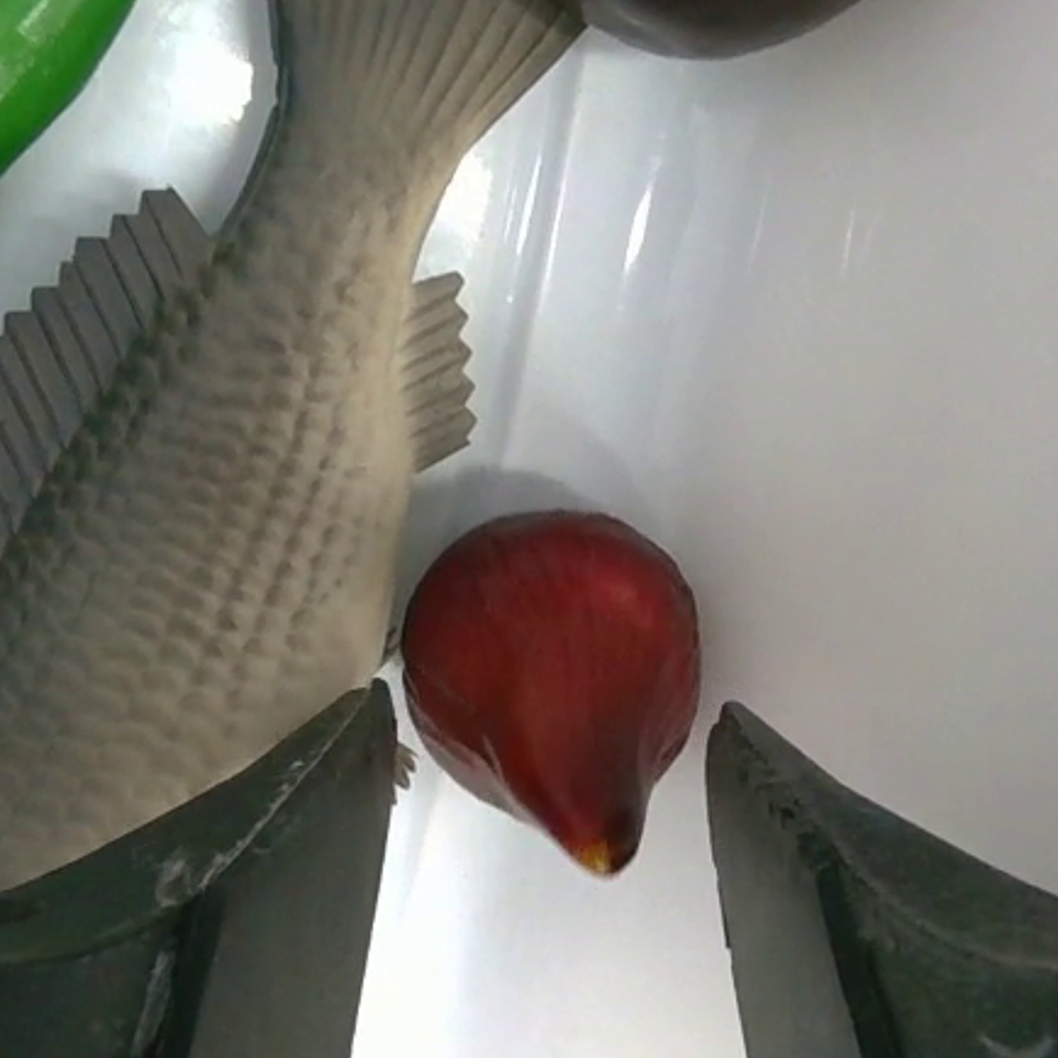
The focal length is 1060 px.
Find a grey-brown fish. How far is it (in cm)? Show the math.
Position in the image: (123, 515)
Opposite edges: (33, 297), (391, 617)
Apparent span = √((391 - 33)² + (617 - 297)²) = 480 px
Actual span ≈ 6.3 cm
Depth = focal length · actual span / apparent span = 1060 · 6.3 / 480 = 13.9 cm
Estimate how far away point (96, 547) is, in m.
0.14
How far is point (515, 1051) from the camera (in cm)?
22.3
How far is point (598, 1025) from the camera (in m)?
0.21
